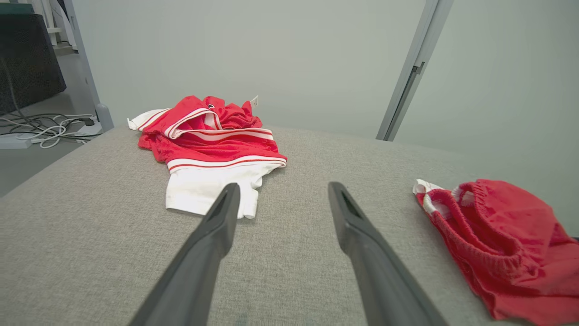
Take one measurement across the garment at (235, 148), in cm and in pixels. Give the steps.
Physical size ≈ 15.9 cm
Endpoints: (170, 178), (271, 132)
Size in the image = √((271 − 170)² + (178 − 132)²) = 111 px
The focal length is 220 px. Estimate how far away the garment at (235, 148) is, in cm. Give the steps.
Depth = focal length × physical size / size in the image = 220 × 15.9 / 111 = 31.5 cm
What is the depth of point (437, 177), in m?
0.34
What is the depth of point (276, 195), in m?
0.26
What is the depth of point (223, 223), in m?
0.08
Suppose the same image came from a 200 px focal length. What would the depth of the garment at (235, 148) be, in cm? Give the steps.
Depth = focal length × physical size / size in the image = 200 × 15.9 / 111 = 28.6 cm
